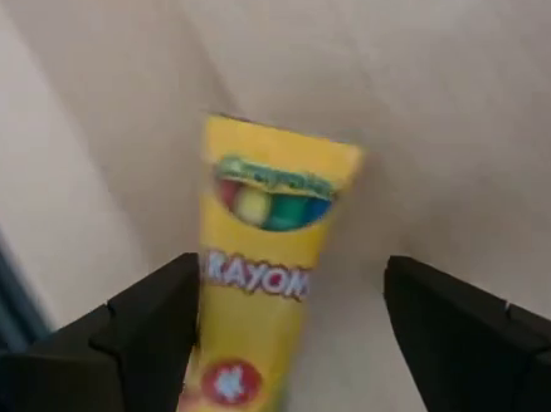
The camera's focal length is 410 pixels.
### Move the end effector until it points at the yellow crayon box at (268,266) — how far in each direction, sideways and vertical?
7 mm to the left / 9 mm up

